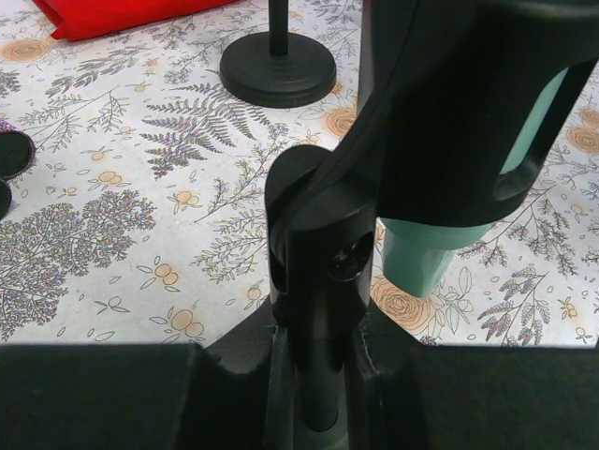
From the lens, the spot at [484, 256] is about 26.7cm away.
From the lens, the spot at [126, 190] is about 29.3cm away.
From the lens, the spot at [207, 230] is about 27.4cm away.
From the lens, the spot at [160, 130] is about 33.4cm away.
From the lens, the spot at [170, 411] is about 3.1cm away.
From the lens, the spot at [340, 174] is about 7.6cm away.
